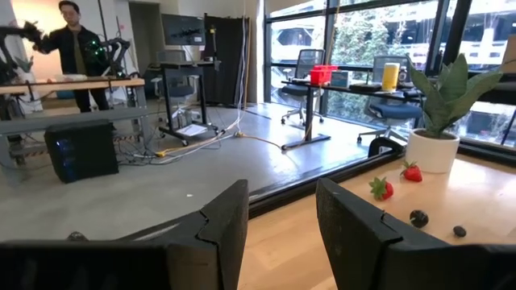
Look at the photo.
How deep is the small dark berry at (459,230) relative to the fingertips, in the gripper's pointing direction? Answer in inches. ~8.3 inches
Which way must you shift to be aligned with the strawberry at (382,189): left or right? Right
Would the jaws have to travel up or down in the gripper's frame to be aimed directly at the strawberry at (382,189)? Down
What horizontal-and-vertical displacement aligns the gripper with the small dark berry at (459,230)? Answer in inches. Right: 10.8 inches, then down: 7.2 inches
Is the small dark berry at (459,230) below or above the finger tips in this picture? Below
